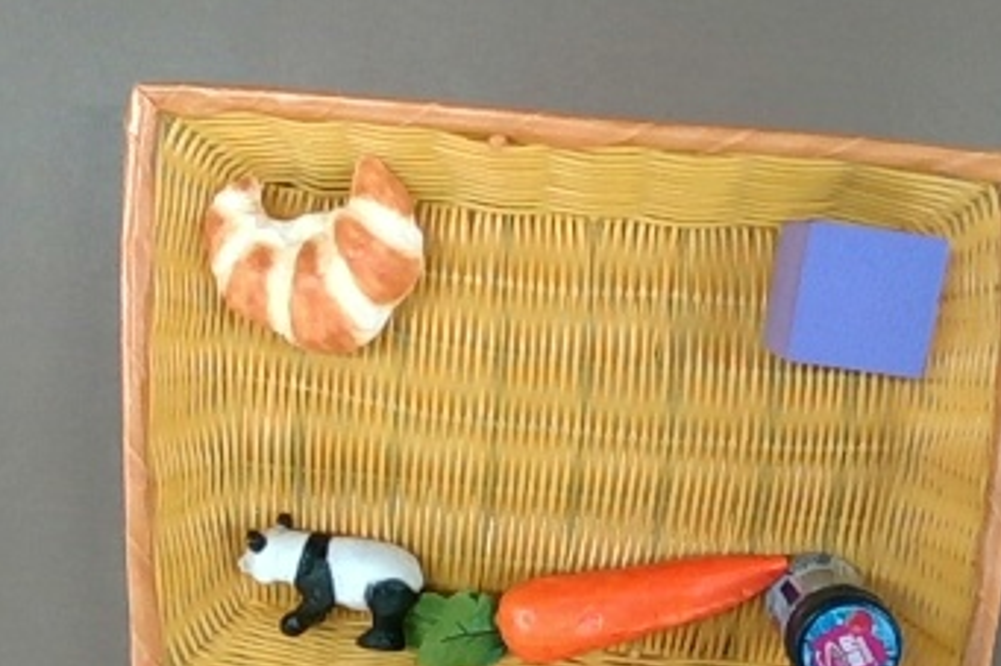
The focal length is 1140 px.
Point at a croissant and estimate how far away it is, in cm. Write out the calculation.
Position in the image: (321, 277)
Opposite edges: (216, 275), (419, 246)
Size in pixels = √((419 - 216)² + (275 - 246)²) = 205 px
True size ≈ 9.6 cm
Depth = focal length × true size / size in pixels = 1140 × 9.6 / 205 = 53.4 cm
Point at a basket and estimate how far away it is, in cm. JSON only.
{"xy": [576, 403], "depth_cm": 56.4}
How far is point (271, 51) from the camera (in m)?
0.55
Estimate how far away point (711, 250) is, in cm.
55.1
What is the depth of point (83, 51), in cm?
55.1
